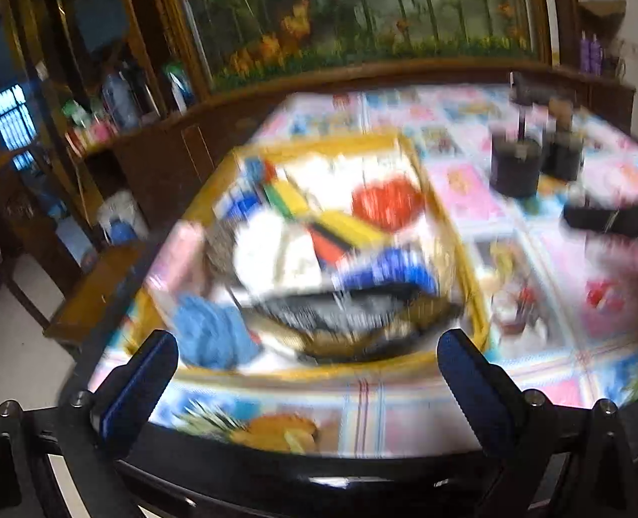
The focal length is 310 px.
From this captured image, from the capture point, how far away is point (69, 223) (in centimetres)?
249.9

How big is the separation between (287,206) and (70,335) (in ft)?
2.480

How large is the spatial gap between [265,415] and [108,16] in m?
2.402

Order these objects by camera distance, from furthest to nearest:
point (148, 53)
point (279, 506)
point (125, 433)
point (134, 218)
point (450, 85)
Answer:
point (134, 218)
point (148, 53)
point (450, 85)
point (279, 506)
point (125, 433)

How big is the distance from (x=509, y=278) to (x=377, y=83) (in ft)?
4.357

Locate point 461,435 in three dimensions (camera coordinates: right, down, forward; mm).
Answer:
(77, 95, 134)

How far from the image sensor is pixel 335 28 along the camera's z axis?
1149 mm

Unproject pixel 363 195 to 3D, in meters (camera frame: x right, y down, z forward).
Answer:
(0.040, -0.057, 0.275)

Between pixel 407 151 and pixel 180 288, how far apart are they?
27.8cm

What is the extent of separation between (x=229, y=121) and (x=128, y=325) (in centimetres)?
142.3

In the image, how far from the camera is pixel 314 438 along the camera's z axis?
0.496 ft

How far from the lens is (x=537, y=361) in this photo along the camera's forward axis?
0.495ft

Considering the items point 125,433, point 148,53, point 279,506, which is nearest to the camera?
point 125,433

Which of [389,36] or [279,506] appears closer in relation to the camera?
[279,506]

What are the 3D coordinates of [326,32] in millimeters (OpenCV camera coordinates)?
(45, -1045, 1161)

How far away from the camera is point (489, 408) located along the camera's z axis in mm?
69

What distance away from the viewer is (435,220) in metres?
0.247

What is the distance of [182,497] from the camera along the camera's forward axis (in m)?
0.126

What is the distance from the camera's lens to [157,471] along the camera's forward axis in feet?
0.451

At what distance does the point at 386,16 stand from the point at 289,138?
113.6cm

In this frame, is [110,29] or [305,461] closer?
[305,461]

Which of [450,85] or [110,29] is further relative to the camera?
[110,29]

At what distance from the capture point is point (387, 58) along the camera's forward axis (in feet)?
3.952
